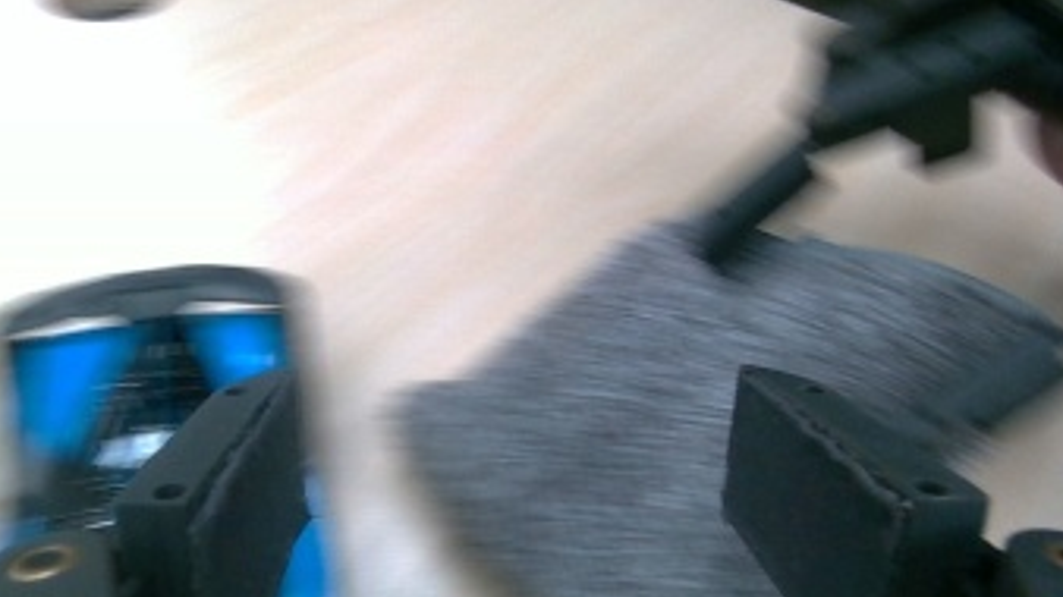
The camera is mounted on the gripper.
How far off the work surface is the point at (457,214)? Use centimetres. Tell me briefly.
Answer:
Its height is 0.0 cm.
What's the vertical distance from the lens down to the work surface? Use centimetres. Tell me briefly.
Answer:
The camera is at 15.3 cm.
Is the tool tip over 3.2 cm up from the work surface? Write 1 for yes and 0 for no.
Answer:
1.
